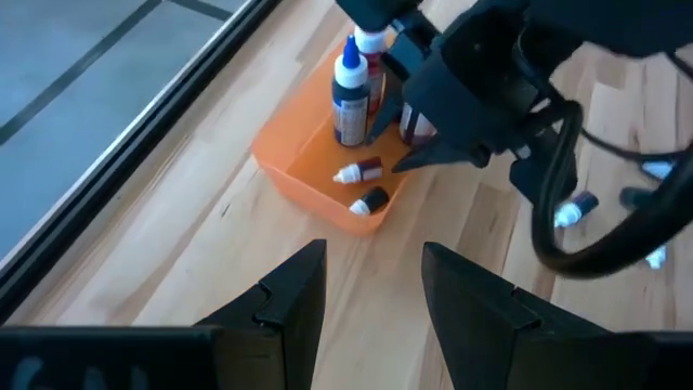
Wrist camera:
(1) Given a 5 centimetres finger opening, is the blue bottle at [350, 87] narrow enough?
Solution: Yep.
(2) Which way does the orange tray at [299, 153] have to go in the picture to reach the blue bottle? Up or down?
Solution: Up.
